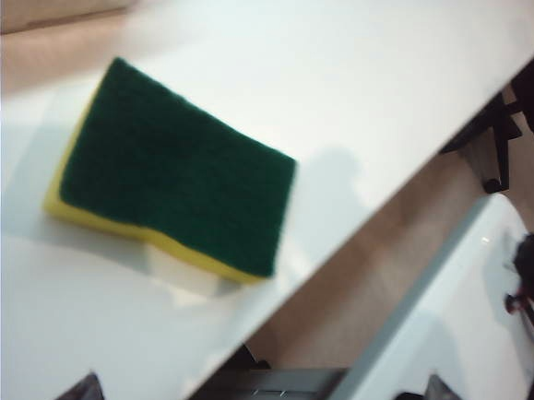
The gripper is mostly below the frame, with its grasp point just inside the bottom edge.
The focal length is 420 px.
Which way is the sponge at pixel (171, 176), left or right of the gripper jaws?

Left

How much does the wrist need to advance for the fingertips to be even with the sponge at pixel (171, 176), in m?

0.106m

